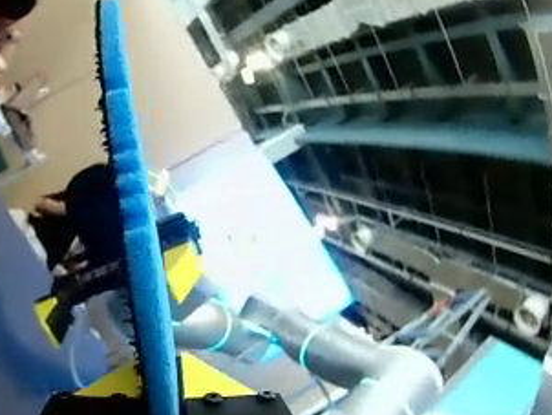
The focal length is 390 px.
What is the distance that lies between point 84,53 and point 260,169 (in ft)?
4.349

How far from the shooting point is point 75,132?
6.799ft

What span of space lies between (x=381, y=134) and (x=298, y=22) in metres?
2.092

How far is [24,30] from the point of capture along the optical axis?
6.265 ft

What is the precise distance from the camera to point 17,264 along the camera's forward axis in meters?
0.692

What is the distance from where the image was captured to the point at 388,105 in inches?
238.41

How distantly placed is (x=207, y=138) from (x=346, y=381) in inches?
80.01

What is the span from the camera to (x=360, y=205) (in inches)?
292.72

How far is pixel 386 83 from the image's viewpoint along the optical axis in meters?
5.840

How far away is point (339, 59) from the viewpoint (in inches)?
244.60

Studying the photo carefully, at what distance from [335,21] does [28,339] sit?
5308mm

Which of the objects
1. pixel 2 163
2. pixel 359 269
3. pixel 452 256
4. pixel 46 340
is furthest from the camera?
pixel 359 269

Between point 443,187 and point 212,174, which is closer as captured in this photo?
point 212,174

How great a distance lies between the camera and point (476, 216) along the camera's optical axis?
553.6 centimetres

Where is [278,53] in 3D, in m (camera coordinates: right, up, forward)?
(0.145, 2.579, 6.230)

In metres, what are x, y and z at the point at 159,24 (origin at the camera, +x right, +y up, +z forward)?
(-0.709, 1.218, 2.271)

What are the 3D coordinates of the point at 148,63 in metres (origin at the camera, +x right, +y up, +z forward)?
(-0.771, 0.929, 2.245)

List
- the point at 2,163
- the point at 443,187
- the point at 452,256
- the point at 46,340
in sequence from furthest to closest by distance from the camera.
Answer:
the point at 452,256 > the point at 443,187 > the point at 2,163 > the point at 46,340

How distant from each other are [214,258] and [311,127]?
5.615 meters

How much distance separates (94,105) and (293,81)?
5495 millimetres

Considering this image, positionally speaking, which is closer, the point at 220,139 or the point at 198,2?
the point at 220,139

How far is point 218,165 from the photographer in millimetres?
2370
